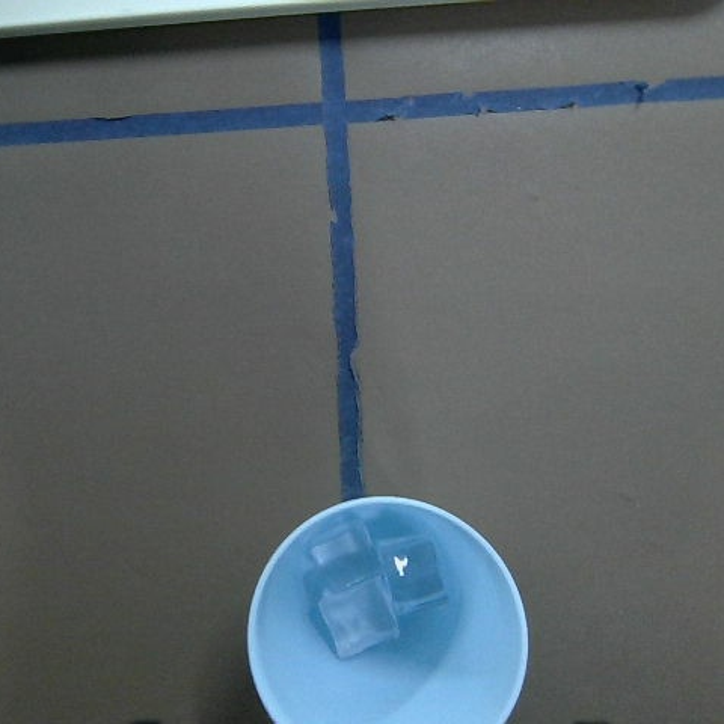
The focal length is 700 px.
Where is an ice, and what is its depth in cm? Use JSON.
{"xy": [358, 614], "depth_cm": 26.0}
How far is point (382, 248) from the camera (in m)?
0.286
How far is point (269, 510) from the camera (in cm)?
27.8
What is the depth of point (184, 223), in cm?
29.0
